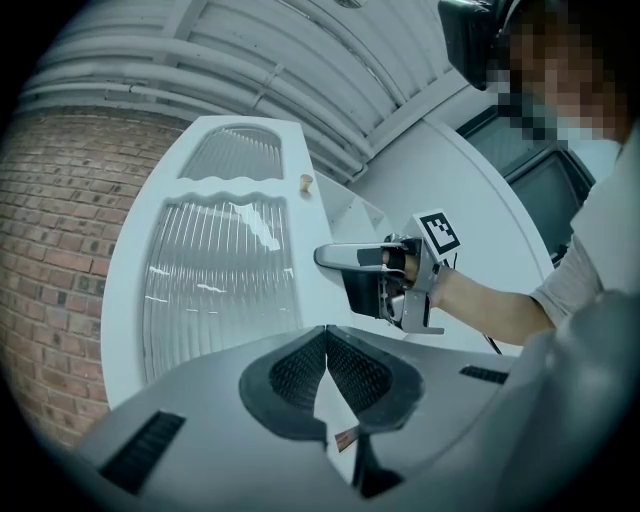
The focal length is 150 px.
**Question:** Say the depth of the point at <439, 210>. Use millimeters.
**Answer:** Approximately 172 millimeters.

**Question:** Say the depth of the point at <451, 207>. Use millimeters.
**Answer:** Approximately 812 millimeters.

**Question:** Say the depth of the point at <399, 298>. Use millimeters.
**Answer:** Approximately 162 millimeters.

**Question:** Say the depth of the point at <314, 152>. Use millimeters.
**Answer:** Approximately 1008 millimeters.

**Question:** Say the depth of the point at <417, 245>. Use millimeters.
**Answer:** Approximately 157 millimeters.

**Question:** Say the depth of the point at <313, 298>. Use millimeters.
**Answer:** Approximately 148 millimeters.

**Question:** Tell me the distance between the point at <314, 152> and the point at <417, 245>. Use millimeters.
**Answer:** Approximately 1156 millimeters.

